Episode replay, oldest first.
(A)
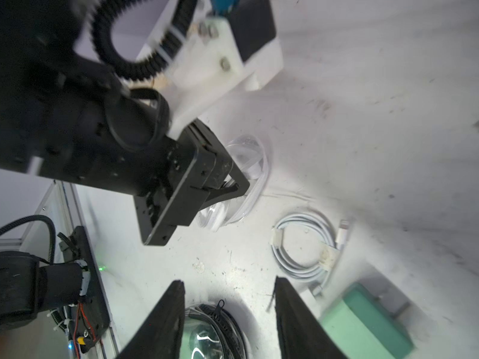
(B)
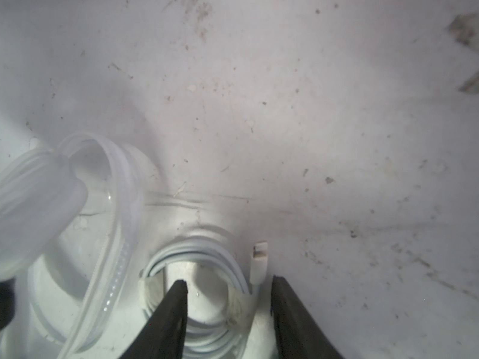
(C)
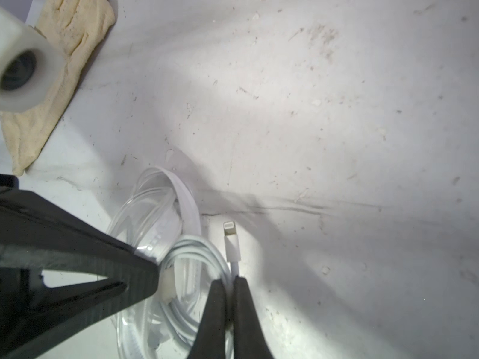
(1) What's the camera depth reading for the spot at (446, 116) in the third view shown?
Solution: Measured from the camera, the spot at (446, 116) in the third view shown is 9.3 cm away.
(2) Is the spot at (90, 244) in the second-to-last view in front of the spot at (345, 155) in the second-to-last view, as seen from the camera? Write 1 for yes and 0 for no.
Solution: 0
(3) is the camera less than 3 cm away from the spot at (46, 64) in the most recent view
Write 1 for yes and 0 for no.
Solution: 0
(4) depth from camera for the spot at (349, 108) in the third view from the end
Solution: The depth of the spot at (349, 108) in the third view from the end is 20.0 cm.
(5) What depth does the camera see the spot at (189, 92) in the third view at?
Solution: The spot at (189, 92) in the third view has a depth from the camera of 14.5 cm.
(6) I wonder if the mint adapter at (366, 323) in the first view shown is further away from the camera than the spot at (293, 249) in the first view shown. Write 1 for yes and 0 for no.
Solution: 0
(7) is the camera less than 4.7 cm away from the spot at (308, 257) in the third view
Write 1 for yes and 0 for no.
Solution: 0
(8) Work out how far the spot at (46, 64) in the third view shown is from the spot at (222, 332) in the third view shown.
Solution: distance from the spot at (46, 64) in the third view shown to the spot at (222, 332) in the third view shown is roughly 11.8 cm
